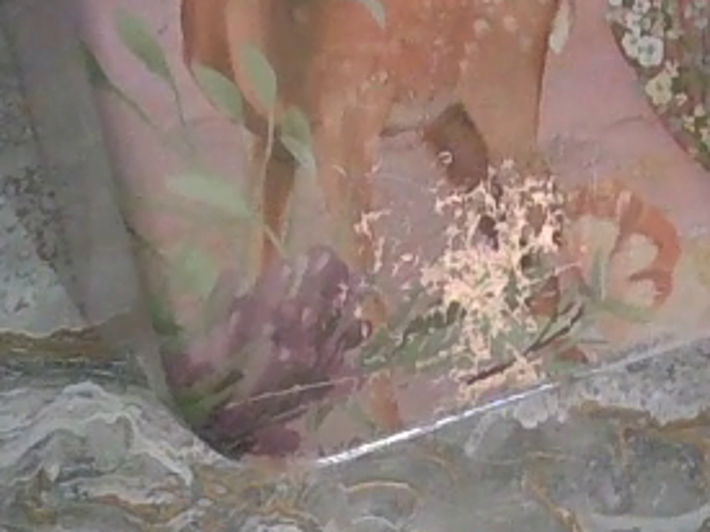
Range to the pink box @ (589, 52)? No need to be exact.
13 centimetres
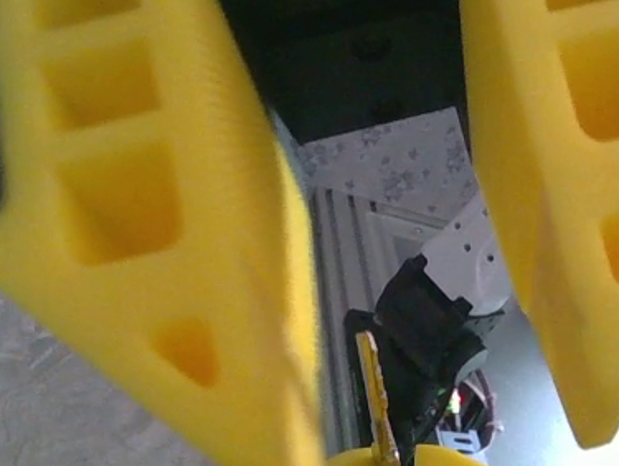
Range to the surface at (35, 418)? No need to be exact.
45 centimetres
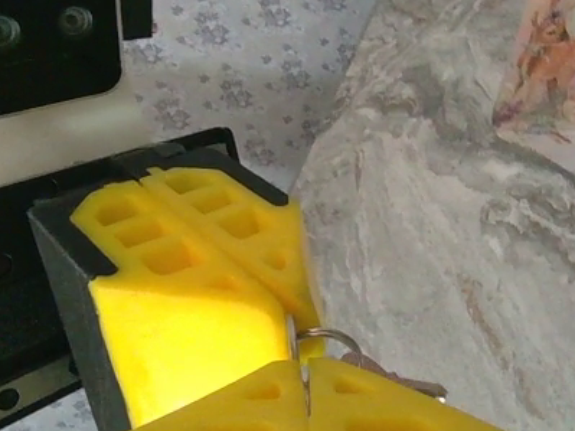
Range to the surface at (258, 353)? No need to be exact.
10 centimetres
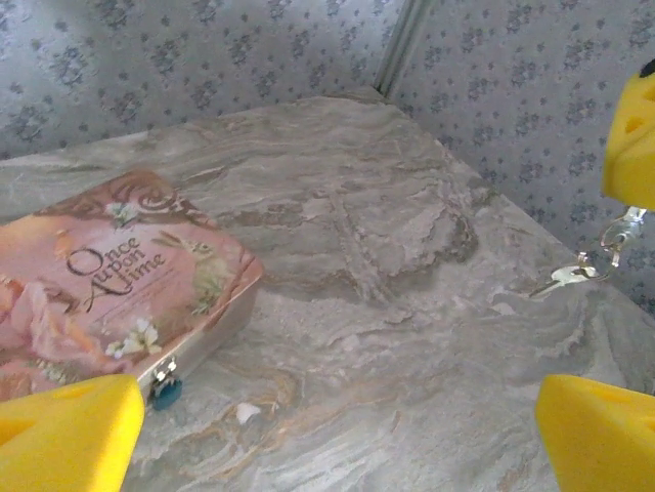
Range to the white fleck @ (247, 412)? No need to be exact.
37 centimetres
